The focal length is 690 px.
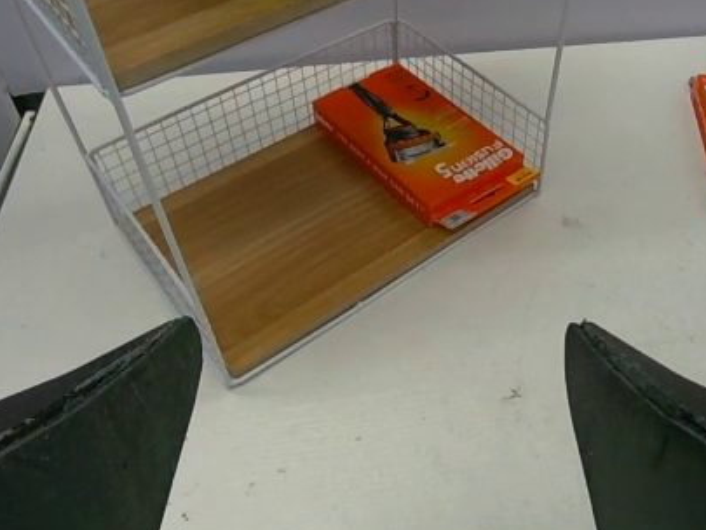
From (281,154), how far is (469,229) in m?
0.183

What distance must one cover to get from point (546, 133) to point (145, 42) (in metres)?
0.319

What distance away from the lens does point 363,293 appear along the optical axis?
506 mm

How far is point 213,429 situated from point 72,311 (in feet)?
0.520

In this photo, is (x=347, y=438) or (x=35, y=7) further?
(x=347, y=438)

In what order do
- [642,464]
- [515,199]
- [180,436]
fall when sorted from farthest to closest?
[515,199]
[180,436]
[642,464]

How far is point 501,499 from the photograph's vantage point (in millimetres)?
410

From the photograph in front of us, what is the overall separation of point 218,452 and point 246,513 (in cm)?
4.6

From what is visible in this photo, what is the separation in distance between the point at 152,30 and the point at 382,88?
0.332 metres

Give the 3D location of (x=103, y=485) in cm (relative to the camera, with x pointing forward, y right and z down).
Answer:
(10.6, -3.7, 3.3)

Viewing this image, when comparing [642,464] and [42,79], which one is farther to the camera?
[42,79]

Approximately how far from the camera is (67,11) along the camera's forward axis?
11.62 inches

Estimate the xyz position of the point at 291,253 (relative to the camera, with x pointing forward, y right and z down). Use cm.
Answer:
(53.3, -4.6, -0.9)

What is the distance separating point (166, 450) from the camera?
13.2 centimetres

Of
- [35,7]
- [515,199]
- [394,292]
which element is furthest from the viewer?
[515,199]

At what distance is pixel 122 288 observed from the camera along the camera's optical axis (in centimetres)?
54.1

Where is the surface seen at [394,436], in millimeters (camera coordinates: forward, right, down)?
(443, 27, 111)

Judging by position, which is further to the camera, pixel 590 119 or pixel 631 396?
pixel 590 119

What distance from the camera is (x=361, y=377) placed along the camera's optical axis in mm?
474

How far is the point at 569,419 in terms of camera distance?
1.441ft

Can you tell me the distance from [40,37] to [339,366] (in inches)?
18.30

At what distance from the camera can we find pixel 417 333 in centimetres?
49.3

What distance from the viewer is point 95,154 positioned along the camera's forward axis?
1.717ft
